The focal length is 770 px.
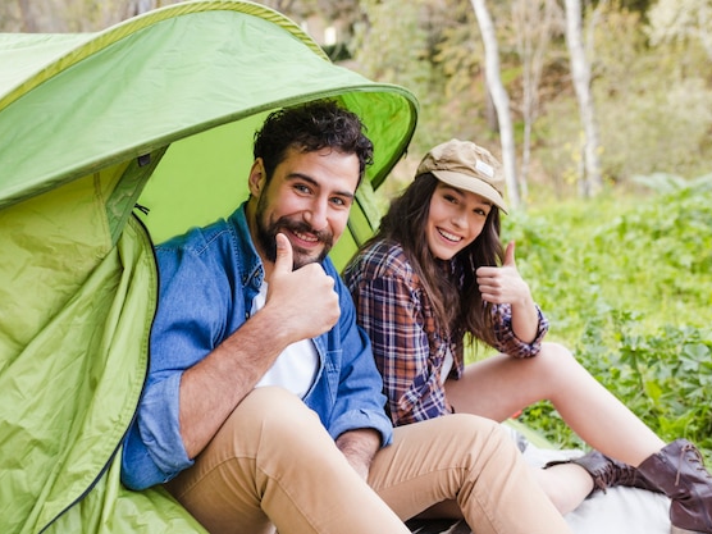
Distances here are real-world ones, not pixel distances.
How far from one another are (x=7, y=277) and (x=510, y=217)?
4.41 meters

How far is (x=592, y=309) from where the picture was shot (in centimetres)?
401

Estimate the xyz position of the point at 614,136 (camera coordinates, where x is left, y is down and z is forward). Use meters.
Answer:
(-4.02, -2.03, 11.95)

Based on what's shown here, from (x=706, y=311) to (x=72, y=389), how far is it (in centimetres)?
394

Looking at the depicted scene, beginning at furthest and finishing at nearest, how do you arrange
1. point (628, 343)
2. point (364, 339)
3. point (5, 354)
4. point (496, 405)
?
point (628, 343)
point (496, 405)
point (364, 339)
point (5, 354)

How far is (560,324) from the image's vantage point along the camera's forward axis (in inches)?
155

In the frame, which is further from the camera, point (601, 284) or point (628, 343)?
point (601, 284)

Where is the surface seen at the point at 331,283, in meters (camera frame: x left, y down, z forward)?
(0.05, 0.04, 1.61)

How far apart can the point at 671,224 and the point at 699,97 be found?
23.5ft

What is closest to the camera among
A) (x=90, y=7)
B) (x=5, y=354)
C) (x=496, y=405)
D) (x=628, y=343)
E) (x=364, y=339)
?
(x=5, y=354)

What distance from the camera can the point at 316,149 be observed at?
1731mm

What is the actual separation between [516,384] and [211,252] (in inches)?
41.5

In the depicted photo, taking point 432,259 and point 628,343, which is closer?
point 432,259

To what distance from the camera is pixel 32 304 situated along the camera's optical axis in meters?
1.40

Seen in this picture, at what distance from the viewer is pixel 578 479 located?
7.13 feet

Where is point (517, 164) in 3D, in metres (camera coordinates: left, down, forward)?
(-3.02, -1.91, 14.29)

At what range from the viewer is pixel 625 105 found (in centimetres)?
1223

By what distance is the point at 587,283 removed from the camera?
14.7 ft

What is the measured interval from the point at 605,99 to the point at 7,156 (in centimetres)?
1262

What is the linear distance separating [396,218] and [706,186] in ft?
22.6

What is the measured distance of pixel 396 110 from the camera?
7.72 ft

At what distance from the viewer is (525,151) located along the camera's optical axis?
1237 cm

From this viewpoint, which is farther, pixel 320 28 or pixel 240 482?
pixel 320 28
